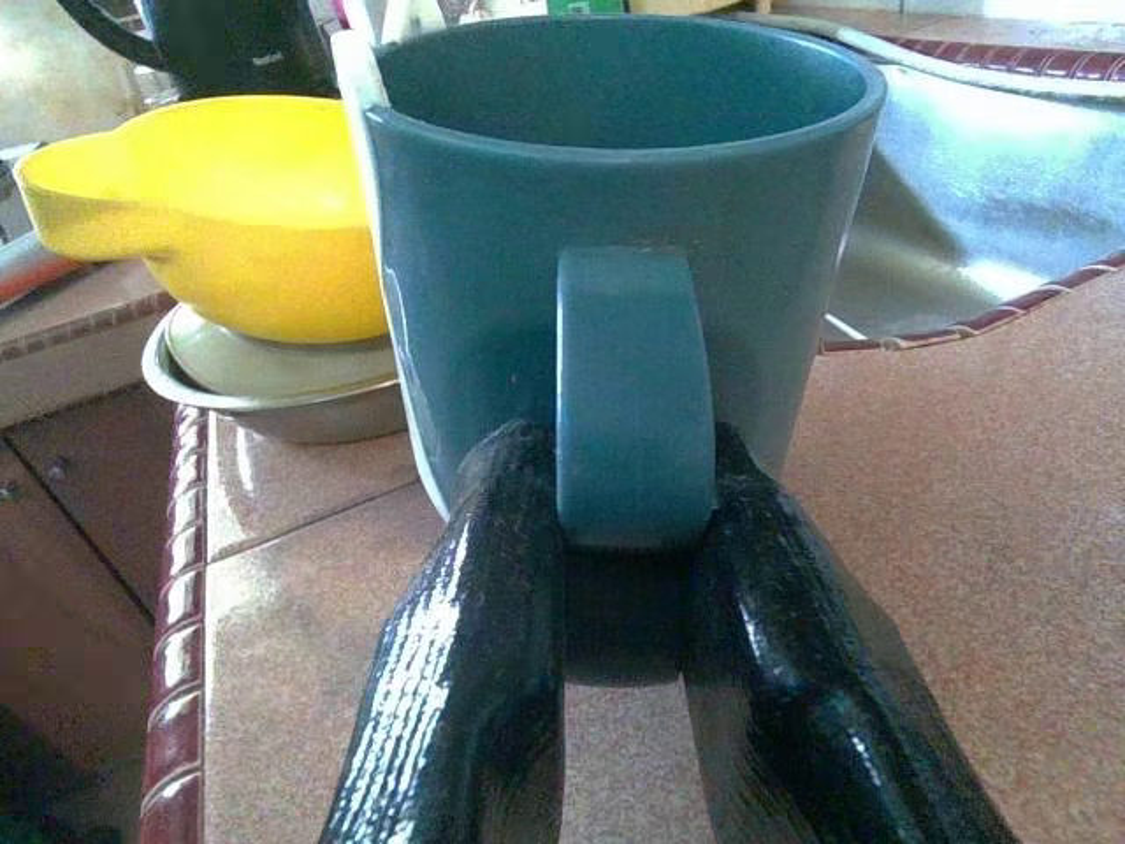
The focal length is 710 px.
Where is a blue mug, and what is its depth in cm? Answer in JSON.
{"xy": [619, 194], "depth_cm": 7.8}
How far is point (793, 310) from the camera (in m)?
0.100
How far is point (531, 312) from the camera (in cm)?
8.7
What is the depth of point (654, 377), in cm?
7.0
